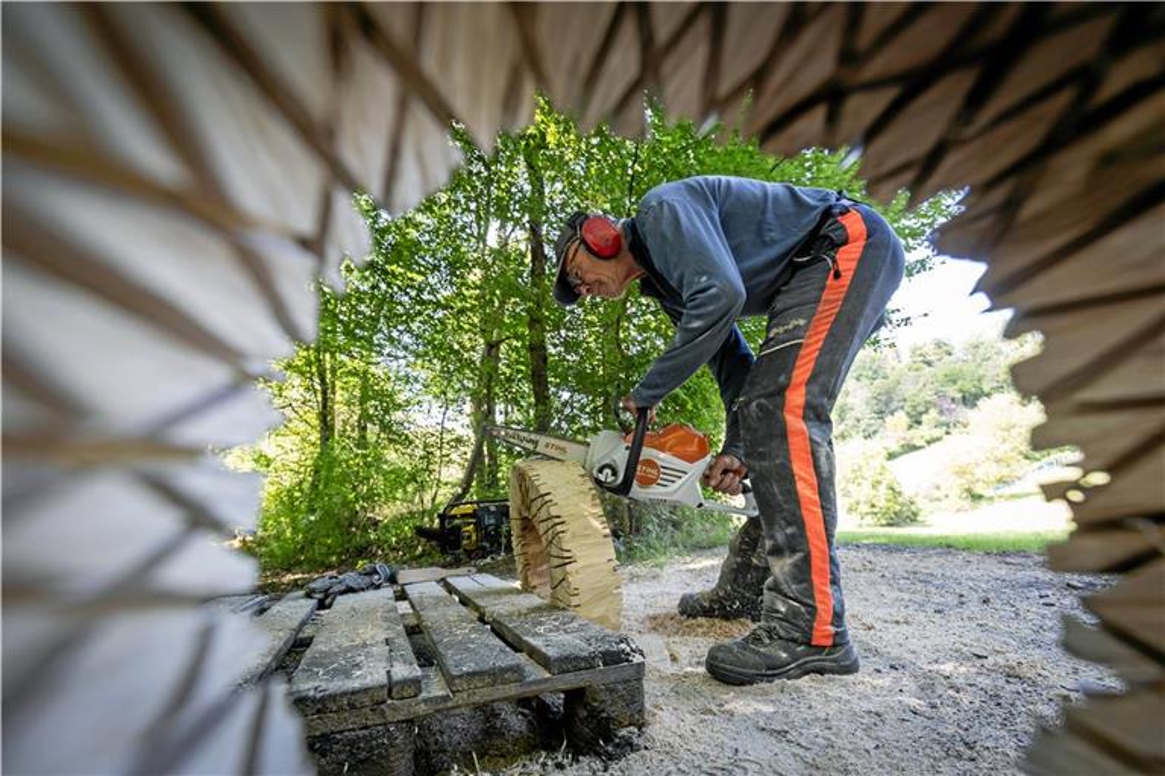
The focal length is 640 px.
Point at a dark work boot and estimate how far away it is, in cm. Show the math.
Location: (775, 658)
Opposite edges: (704, 661), (856, 658)
Span in the image = √((856 − 704)² + (661 − 658)²) = 152 px
True span ≈ 28.1 cm
Depth = focal length × true span / span in the image = 640 × 28.1 / 152 = 118.3 cm
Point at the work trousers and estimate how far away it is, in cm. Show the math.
Location: (803, 417)
Opposite edges: (781, 635), (845, 208)
Span in the image = √((845 − 781)² + (635 − 208)²) = 432 px
True span ≈ 84.7 cm
Depth = focal length × true span / span in the image = 640 × 84.7 / 432 = 125.5 cm
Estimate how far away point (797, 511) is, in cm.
122.5
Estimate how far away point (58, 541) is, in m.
0.33
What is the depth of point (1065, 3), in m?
0.35
